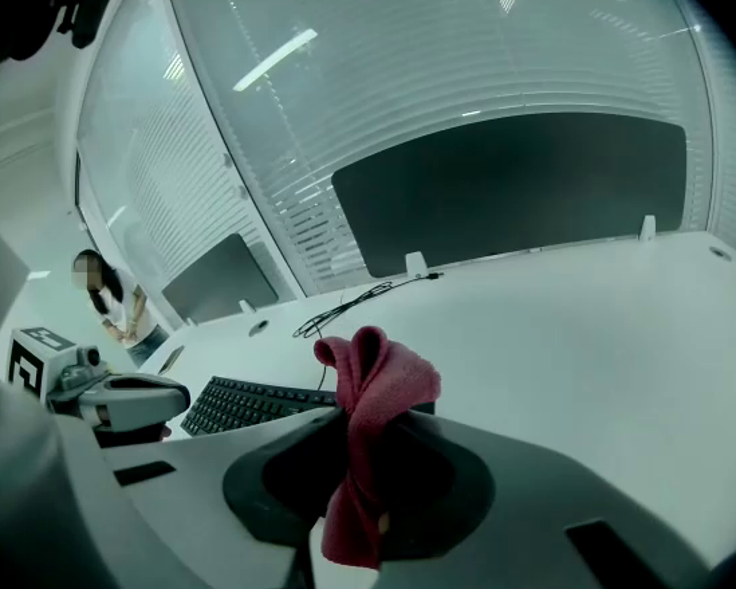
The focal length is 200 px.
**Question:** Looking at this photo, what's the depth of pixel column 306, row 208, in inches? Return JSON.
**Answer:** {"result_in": 17.7}

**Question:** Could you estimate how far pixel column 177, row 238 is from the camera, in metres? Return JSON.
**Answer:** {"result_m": 0.613}

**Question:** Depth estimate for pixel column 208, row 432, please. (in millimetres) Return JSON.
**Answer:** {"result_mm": 221}

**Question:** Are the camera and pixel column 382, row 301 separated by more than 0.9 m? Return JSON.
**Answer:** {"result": false}

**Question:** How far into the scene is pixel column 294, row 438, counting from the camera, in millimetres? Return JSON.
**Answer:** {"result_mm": 62}

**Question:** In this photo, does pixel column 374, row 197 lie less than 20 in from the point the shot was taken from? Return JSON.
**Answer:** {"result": true}

